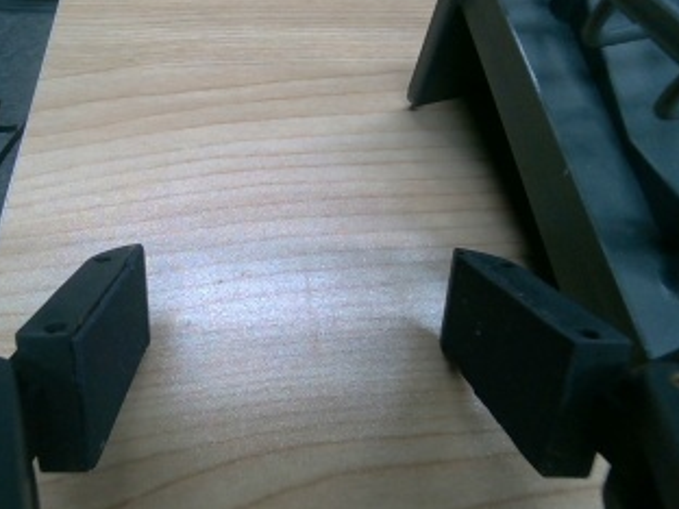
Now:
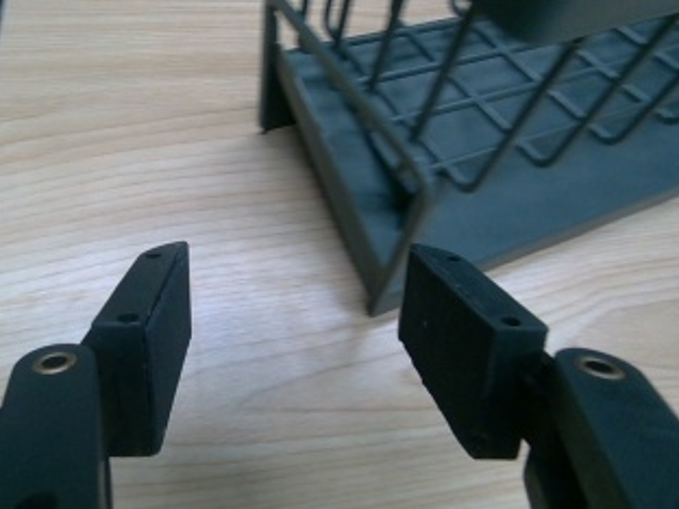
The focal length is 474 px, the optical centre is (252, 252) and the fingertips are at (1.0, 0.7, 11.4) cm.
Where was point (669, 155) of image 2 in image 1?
out of view
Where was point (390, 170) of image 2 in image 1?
[659, 192]
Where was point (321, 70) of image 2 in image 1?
[542, 14]
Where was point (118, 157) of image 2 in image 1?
[212, 132]
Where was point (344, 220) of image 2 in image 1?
[553, 242]
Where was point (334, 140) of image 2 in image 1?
[558, 123]
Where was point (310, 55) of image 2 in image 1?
out of view
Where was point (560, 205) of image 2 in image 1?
out of view
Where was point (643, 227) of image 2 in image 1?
out of view
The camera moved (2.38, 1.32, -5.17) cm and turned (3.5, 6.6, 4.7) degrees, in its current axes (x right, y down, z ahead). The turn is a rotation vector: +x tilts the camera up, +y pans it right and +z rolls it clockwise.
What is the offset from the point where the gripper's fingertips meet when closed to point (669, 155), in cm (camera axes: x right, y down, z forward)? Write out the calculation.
Same point in image 1: out of view, so can't triangulate
Depth ≈ 18.4 cm
Right of the camera = (x − centre x) × depth / focal length = (669 − 252) × 18.4 / 474 = 16.2 cm
Down from the camera = (y − centre y) × depth / focal length = (155 − 252) × 18.4 / 474 = -3.8 cm
Offset = (right, down, depth) − fingertips = (16.2, -3.8, 18.4) − (1.0, 0.7, 11.4) = (15.2, -4.5, 7.0) cm
Between the fingers? no
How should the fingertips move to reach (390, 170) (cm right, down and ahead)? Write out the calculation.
Same point in image 1: (659, 192)
Lens distortion: small
With the camera's turn undone = (659, 192) rotated by (-3.5, -6.6, -4.7) degrees = (565, 197)
Shift in x = 565 − 390 = 175 px
Pixels from centre = 565 − 252 = 313 px
Depth = (focal length × move right − pixels from centre × move ahead) / shift = (474 × 2.38 − 313 × (-5.17)) / 175 = (1128.12 − (-1618.21)) / 175 = 2746.33 / 175 = 15.7 cm
Right of the camera = (x − centre x) × depth / focal length = (390 − 252) × 15.7 / 474 = 4.6 cm
Down from the camera = (y − centre y) × depth / focal length = (170 − 252) × 15.7 / 474 = -2.7 cm
Offset = (right, down, depth) − fingertips = (4.6, -2.7, 15.7) − (1.0, 0.7, 11.4) = (3.6, -3.4, 4.3) cm
Between the fingers? no
